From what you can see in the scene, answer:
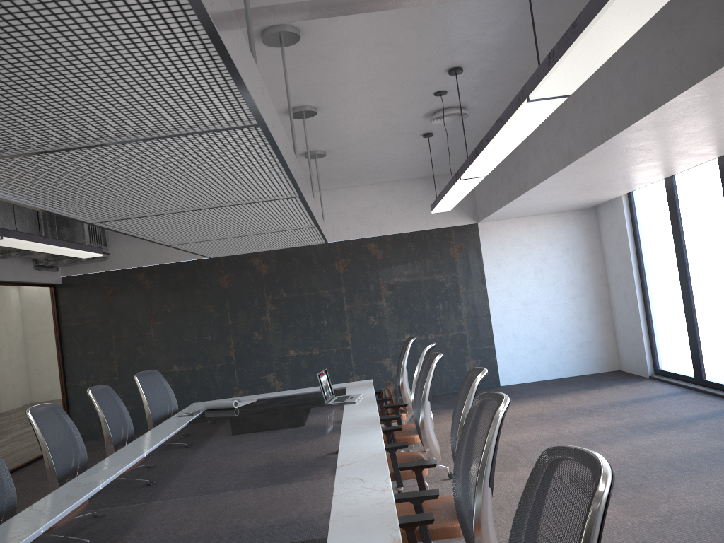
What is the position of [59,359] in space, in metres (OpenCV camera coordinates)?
(-4.60, 1.34, 9.55)

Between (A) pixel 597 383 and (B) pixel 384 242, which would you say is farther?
(B) pixel 384 242

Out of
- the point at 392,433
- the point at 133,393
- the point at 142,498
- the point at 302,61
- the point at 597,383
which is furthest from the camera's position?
the point at 133,393

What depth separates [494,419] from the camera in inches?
88.9

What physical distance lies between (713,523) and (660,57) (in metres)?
2.82

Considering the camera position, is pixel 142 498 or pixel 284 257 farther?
pixel 284 257

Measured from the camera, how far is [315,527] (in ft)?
8.00

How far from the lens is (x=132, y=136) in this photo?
2307 mm

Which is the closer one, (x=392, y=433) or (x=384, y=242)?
(x=392, y=433)

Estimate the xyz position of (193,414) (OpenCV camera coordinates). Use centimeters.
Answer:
(-154, 130, 571)

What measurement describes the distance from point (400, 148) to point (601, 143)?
10.4ft

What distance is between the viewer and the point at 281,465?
11.4 ft

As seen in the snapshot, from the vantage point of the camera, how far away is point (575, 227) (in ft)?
32.0

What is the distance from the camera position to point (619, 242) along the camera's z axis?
29.8 ft

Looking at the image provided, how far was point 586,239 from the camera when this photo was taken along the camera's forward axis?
976 centimetres

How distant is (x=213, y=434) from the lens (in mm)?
4683

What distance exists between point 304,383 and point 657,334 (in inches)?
200

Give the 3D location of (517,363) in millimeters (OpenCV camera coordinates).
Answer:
(2392, 1422, 9662)

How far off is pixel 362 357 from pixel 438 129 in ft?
13.3

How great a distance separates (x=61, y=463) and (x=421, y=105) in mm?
4235

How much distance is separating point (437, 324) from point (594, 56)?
24.1ft

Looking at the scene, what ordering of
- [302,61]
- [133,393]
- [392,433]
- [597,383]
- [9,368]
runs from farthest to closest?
[133,393]
[597,383]
[9,368]
[392,433]
[302,61]

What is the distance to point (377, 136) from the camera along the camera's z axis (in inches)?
270
